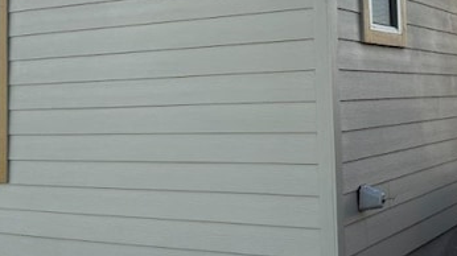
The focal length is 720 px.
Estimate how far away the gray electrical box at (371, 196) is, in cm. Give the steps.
Endpoints: (357, 198), (387, 198)
Physical span ≈ 15.8 cm
Span in pixels = 387 - 357 = 30 px
Distance from the camera = focal length · physical span / span in pixels = 720 · 15.8 / 30 = 379.2 cm
